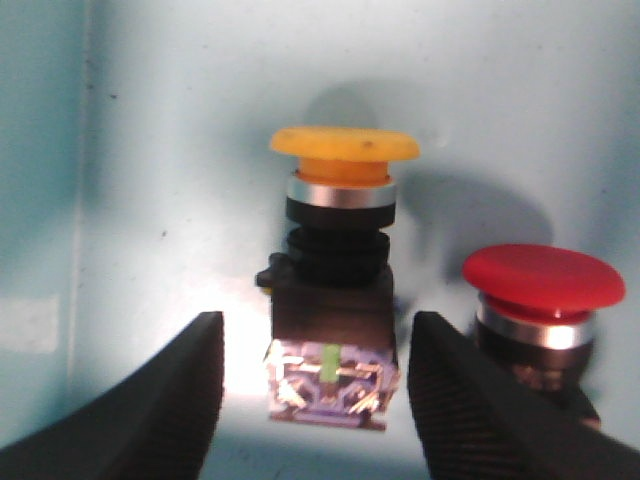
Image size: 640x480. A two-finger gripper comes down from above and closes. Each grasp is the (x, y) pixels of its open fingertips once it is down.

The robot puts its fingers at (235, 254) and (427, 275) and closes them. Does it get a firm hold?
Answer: Yes

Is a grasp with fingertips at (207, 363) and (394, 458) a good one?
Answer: No

